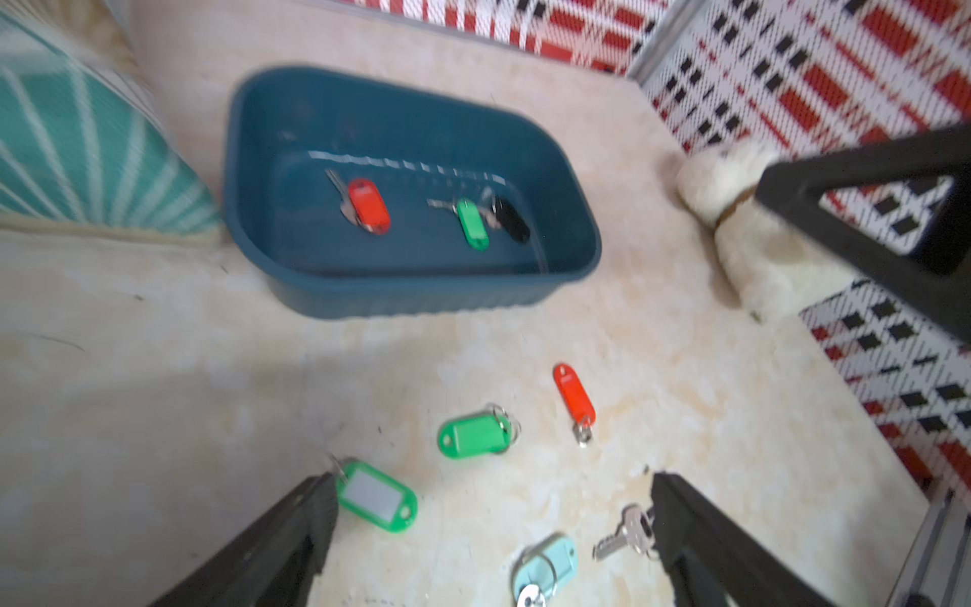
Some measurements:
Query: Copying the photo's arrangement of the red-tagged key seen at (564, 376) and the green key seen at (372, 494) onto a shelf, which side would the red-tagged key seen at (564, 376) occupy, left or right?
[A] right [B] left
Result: A
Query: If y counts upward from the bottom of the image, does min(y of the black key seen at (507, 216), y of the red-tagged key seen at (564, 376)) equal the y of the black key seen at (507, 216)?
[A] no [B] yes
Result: A
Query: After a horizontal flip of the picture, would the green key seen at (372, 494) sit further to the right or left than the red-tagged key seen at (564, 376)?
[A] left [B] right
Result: B
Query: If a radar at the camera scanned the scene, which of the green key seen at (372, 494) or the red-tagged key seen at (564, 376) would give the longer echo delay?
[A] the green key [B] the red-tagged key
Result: B
